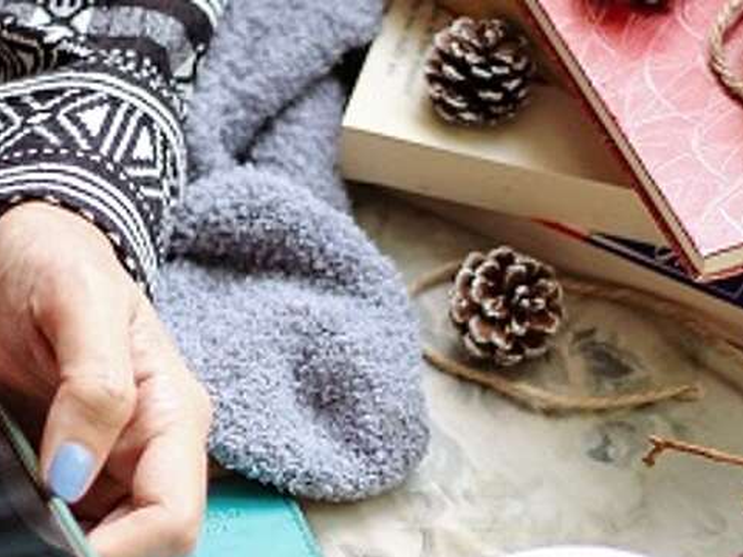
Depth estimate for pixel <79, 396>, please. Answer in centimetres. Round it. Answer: 80
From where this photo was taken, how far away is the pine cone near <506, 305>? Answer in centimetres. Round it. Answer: 92
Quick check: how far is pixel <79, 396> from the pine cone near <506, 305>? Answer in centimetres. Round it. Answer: 17
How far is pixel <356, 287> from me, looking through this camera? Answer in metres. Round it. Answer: 0.92
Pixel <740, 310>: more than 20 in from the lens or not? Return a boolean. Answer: True
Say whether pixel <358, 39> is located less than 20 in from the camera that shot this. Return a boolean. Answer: False
